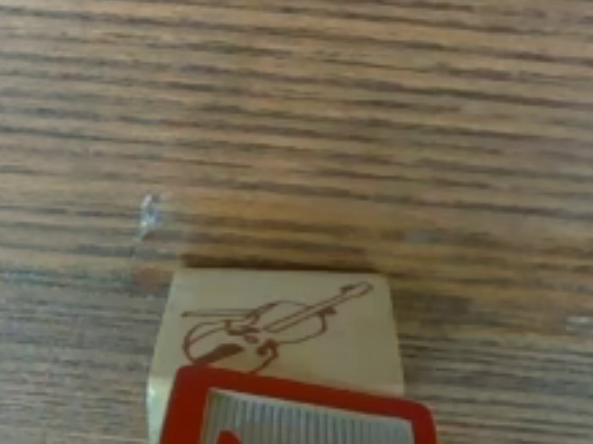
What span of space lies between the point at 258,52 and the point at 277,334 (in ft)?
0.12

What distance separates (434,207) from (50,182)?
0.06 meters

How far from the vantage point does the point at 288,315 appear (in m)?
0.12

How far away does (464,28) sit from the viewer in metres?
0.11

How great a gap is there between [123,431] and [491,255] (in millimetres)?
65

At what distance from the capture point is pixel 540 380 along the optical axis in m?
0.14

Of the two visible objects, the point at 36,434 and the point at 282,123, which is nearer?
the point at 282,123

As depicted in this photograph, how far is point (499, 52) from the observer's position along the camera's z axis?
116 millimetres

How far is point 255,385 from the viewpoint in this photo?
0.318ft

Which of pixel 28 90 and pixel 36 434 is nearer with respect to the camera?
pixel 28 90

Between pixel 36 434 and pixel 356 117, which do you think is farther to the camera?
pixel 36 434

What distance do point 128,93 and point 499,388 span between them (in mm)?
72

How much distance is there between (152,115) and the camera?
0.392 ft

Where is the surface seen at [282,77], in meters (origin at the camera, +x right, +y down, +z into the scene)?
(-0.002, -0.019, 0.117)

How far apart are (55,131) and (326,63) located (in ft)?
0.13

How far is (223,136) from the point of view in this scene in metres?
0.12

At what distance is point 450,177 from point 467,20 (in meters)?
0.02

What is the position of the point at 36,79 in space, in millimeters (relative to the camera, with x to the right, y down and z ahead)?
(-35, -19, 117)

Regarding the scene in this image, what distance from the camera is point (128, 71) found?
0.383 feet

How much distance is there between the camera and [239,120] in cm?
12.0

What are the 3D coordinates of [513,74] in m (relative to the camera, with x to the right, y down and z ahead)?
(0.028, -0.019, 0.117)
